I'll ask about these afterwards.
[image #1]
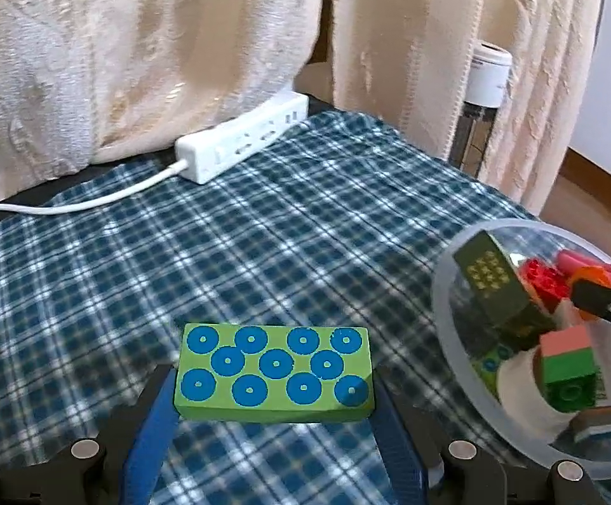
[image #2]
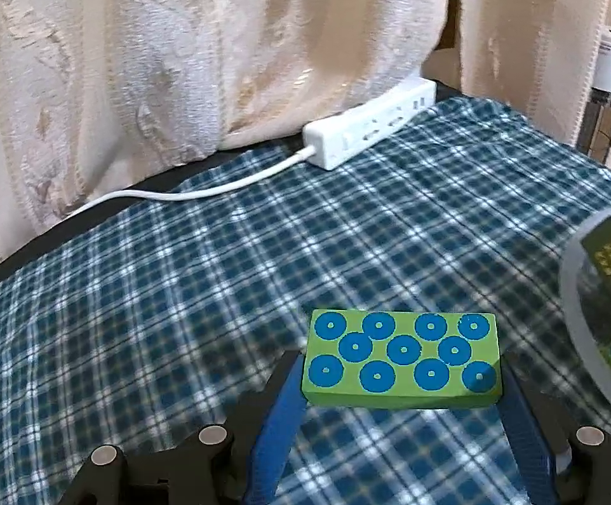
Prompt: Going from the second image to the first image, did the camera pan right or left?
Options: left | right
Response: right

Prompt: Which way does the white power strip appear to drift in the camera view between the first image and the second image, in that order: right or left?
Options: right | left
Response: right

